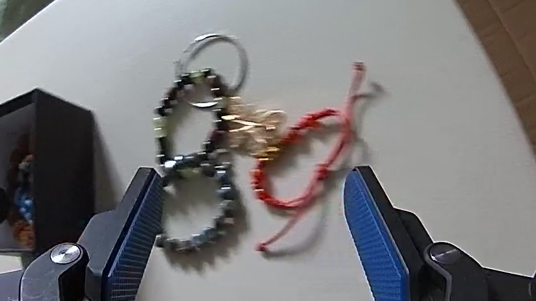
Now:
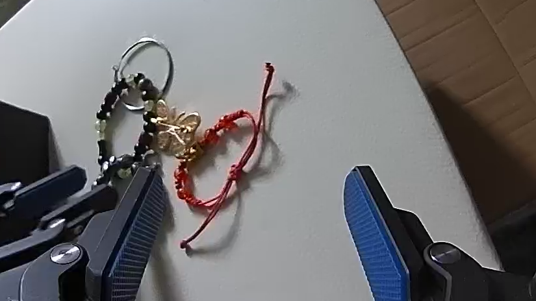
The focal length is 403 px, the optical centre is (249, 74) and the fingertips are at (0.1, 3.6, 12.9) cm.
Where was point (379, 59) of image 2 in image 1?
[466, 64]
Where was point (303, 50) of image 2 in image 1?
[390, 52]
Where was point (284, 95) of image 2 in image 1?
[373, 94]
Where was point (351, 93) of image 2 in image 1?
[440, 96]
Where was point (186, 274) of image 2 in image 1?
[261, 279]
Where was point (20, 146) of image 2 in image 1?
[65, 140]
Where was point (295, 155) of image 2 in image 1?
[387, 155]
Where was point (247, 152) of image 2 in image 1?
[334, 151]
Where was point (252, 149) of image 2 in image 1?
[339, 149]
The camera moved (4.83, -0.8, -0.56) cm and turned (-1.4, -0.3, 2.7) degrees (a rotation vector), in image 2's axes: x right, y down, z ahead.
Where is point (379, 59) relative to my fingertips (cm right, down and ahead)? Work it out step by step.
Match in image 1: (466, 64)
Lens distortion: too large to triangulate
Depth ≈ 19.2 cm
Right of the camera ≈ 6.4 cm
Down from the camera ≈ -0.8 cm
Offset = (right, down, depth) − fingertips = (6.4, -0.8, 19.2) − (0.1, 3.6, 12.9) = (6.3, -4.4, 6.3) cm
Between the fingers? no
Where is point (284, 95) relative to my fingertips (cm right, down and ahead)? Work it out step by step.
Match in image 1: (373, 94)
Lens distortion: small
Without the rotation = (373, 94) rotated by (1.4, 0.3, -2.7) degrees = (376, 78)
Disparity in x = 376 − 284 = 92 px
Pixels from centre = 376 − 249 = 127 px
Depth = (focal length × move right − pixels from centre × move ahead) ÷ disparity = (403 × 4.83 − 127 × (-0.56)) ÷ 92 = (1946.49 − (-71.12)) ÷ 92 = 2017.61 ÷ 92 = 21.9 cm
Right of the camera = (x − centre x) × depth ÷ focal length = (284 − 249) × 21.9 ÷ 403 = 1.9 cm
Down from the camera = (y − centre y) × depth ÷ focal length = (95 − 74) × 21.9 ÷ 403 = 1.1 cm
Offset = (right, down, depth) − fingertips = (1.9, 1.1, 21.9) − (0.1, 3.6, 12.9) = (1.8, -2.5, 9.0) cm
Between the fingers? no
